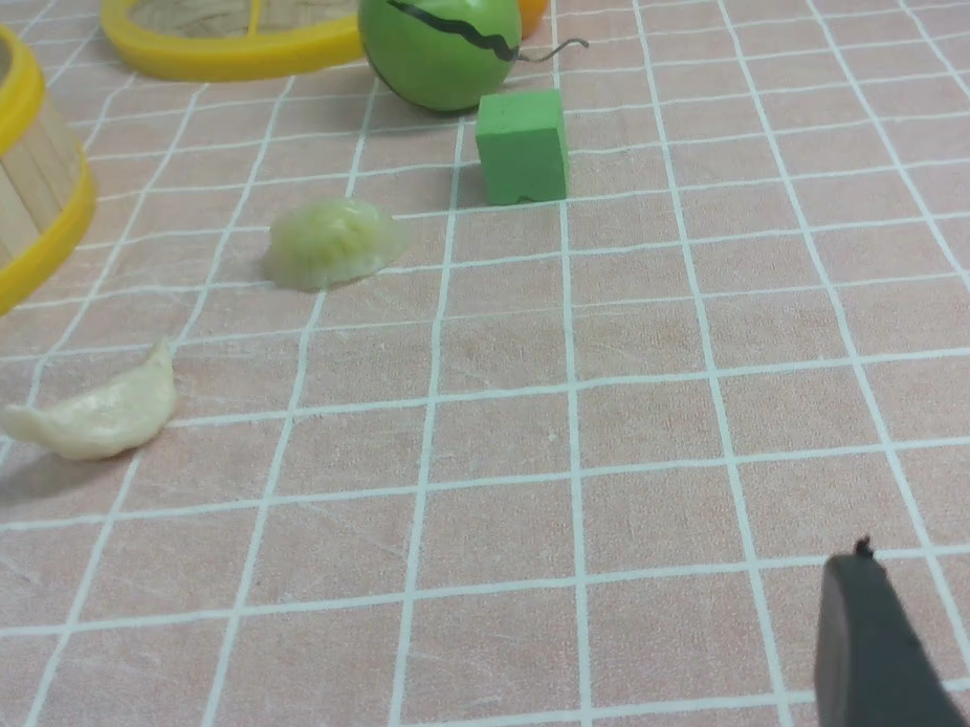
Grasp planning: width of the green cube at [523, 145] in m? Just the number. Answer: 0.035
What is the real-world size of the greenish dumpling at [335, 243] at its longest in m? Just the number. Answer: 0.057
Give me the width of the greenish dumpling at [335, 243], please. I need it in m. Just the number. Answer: 0.033
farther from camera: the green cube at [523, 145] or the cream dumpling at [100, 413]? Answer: green cube
